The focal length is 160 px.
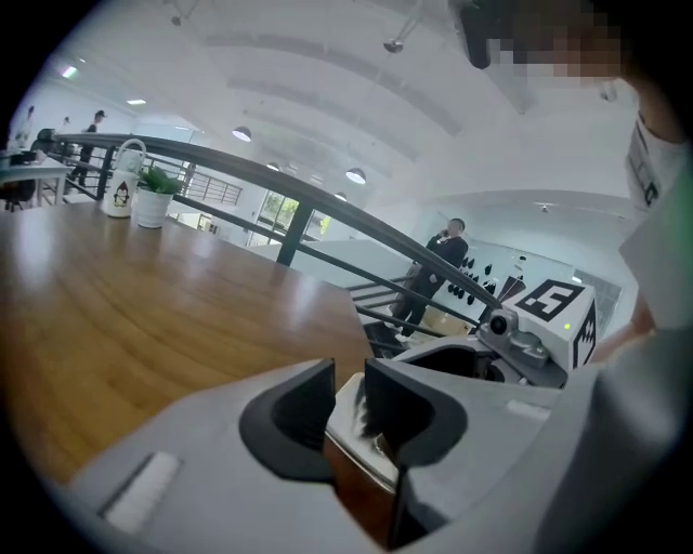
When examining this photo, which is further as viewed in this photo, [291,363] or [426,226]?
[426,226]

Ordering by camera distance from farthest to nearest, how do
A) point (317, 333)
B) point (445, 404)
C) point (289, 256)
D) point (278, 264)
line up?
point (289, 256) → point (278, 264) → point (317, 333) → point (445, 404)

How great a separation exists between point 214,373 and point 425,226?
3680 mm

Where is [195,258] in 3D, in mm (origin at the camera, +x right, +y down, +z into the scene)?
(-327, -43, 275)

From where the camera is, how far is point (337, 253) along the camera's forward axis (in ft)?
6.934

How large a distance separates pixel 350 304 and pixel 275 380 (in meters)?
0.383

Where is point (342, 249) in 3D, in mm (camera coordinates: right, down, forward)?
(-70, -377, 2120)

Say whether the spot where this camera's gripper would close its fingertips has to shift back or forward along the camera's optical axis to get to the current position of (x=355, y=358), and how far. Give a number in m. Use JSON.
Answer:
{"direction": "forward", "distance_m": 0.135}

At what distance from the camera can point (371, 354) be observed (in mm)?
275

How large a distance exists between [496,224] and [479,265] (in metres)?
0.960

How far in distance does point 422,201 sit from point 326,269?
2384 mm

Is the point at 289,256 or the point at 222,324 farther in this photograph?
the point at 289,256

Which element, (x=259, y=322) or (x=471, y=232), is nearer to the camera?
(x=259, y=322)

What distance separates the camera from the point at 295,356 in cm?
19.7

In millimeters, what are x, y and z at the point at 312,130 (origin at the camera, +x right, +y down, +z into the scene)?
(-905, -3761, 3271)

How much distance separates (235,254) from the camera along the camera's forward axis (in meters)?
0.393

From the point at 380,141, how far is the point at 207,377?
175.18 inches

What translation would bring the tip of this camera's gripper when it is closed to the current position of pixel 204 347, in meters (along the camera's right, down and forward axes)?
(-0.165, 0.023, 0.027)

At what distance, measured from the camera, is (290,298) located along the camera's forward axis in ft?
1.094

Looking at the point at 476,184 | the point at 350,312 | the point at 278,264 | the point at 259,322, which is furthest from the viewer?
the point at 476,184

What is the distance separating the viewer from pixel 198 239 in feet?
1.167

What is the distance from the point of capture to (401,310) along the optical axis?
7.559ft

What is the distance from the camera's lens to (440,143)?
2442mm

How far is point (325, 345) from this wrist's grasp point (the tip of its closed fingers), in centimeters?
15.0

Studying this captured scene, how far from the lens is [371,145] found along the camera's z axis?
325.1 cm

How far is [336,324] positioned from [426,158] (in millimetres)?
4238

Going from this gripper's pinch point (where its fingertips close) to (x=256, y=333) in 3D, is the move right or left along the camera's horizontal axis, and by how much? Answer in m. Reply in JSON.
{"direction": "left", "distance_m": 0.132}
